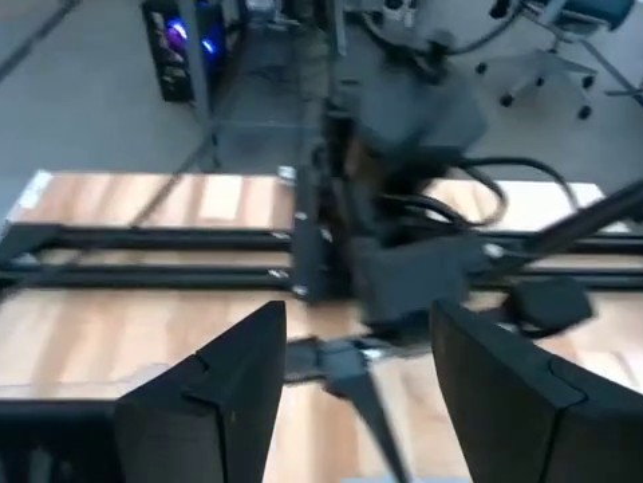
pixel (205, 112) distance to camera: 1.62 m.
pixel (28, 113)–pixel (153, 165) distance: 0.83 m.
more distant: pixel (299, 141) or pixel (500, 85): Pixel (500, 85).
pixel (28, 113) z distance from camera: 2.13 m.
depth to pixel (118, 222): 0.51 m.
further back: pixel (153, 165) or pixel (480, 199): Pixel (153, 165).
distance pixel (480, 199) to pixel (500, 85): 2.07 m.
